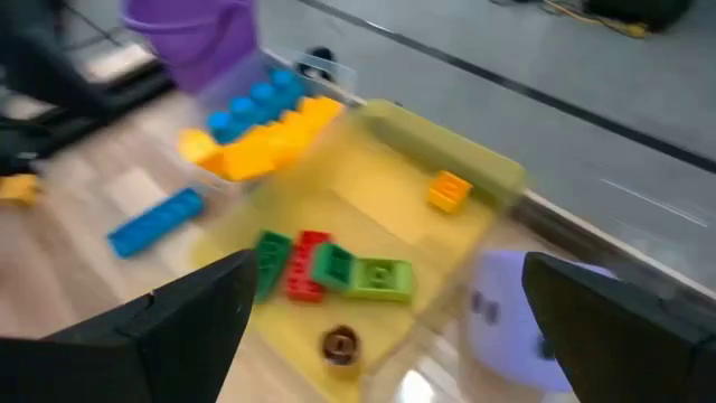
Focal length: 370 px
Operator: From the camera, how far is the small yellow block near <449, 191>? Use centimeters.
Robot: 38
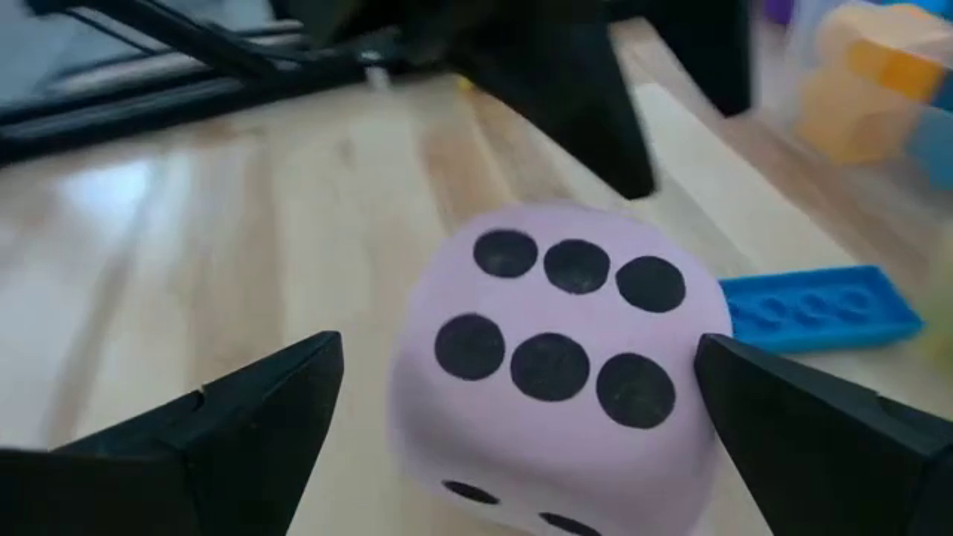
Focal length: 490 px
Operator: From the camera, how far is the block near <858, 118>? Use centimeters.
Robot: 25
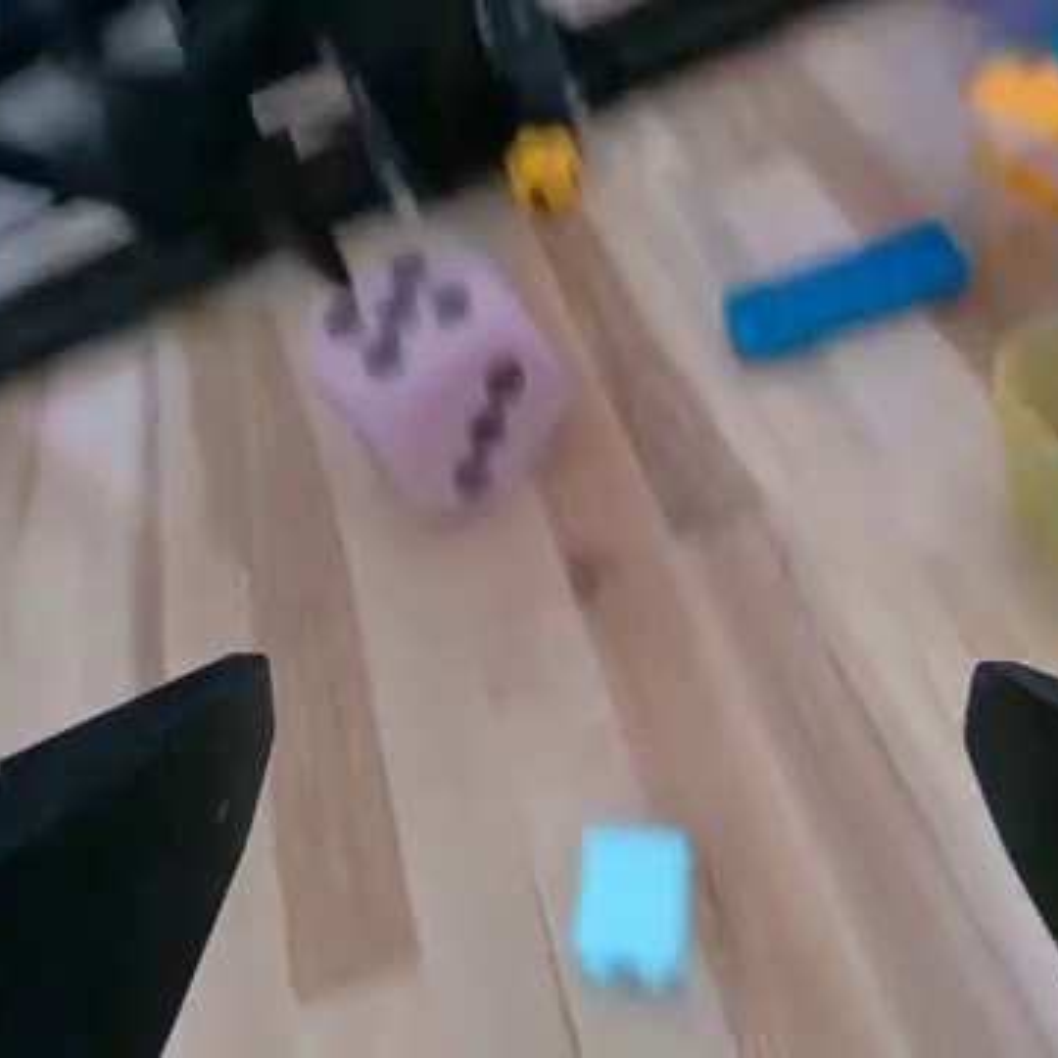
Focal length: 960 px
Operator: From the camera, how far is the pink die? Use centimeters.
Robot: 35
